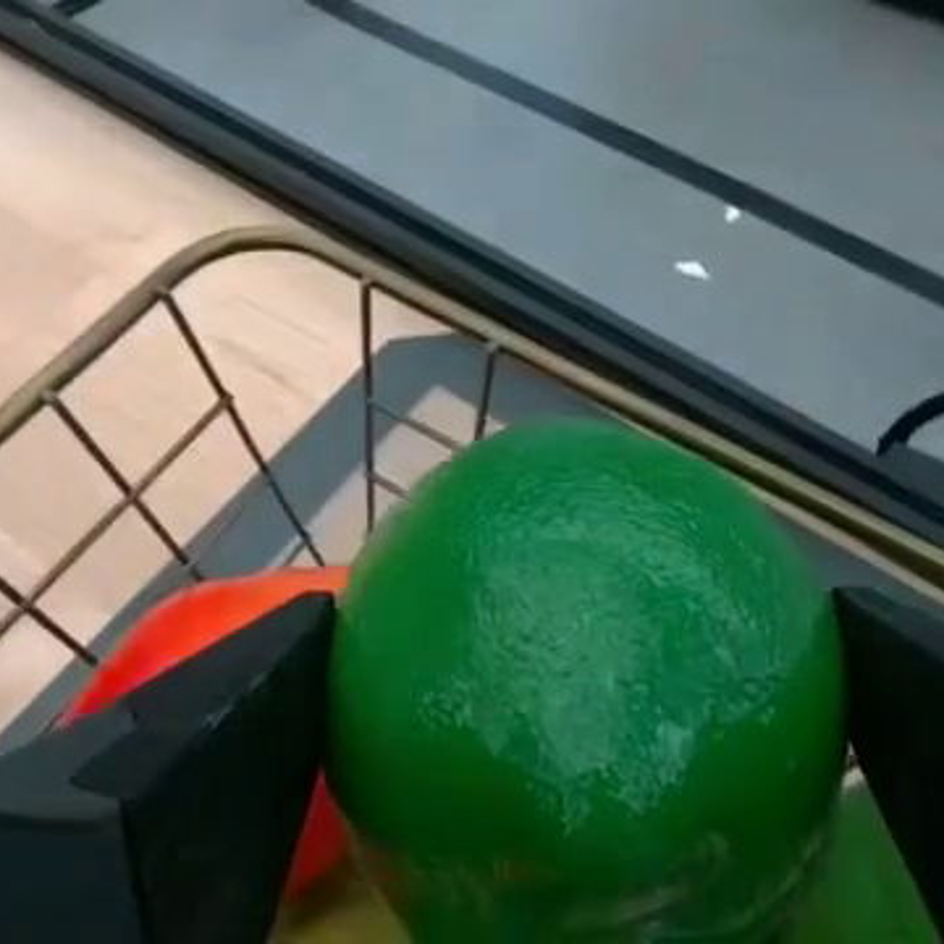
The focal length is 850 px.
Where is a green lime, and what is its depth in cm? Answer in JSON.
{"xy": [578, 667], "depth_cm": 7.9}
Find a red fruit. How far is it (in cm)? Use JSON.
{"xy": [200, 617], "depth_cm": 15.7}
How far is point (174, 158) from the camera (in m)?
0.35
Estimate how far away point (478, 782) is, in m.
0.08
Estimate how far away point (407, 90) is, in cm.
170.6
